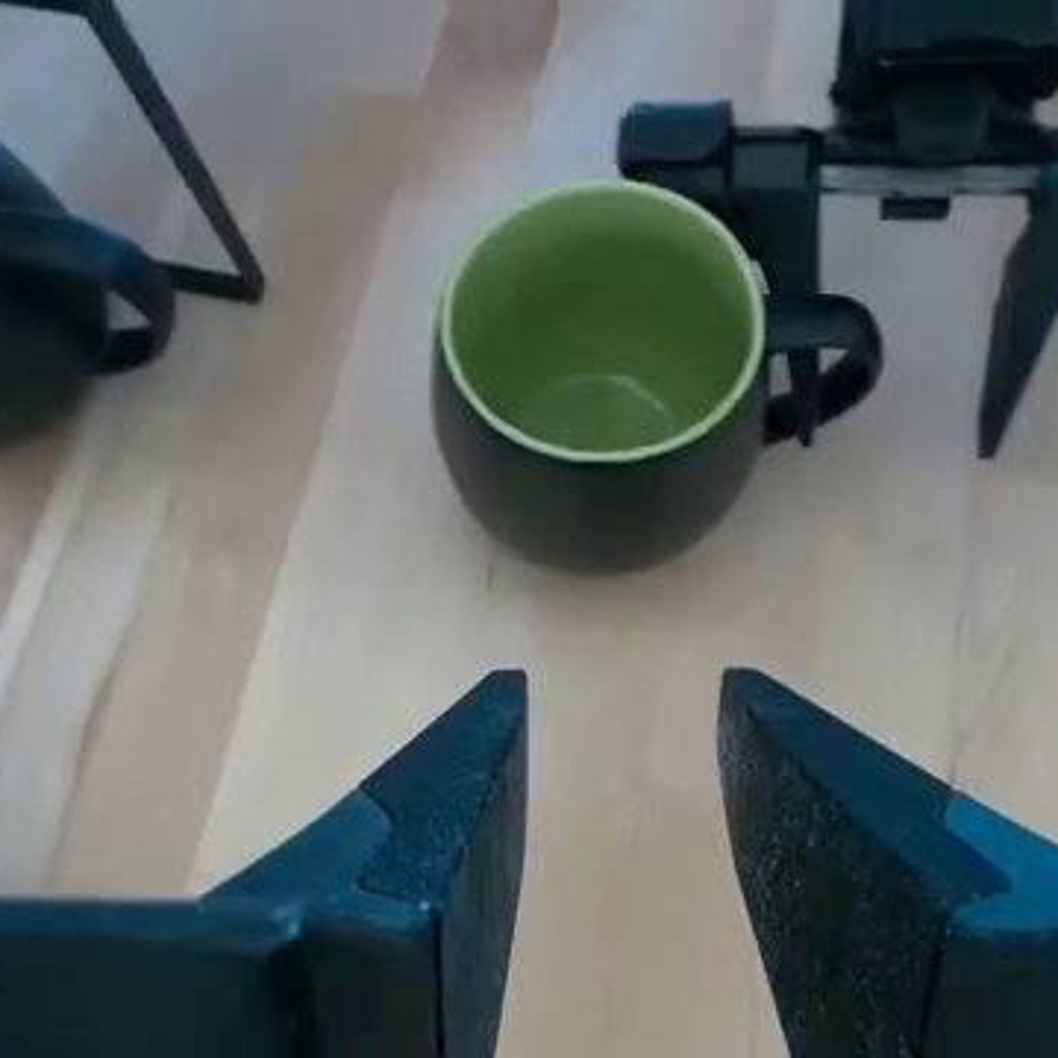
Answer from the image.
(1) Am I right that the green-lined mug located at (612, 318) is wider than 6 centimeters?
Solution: Yes.
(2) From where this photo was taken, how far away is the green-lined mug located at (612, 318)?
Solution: Roughly 30.2 centimeters.
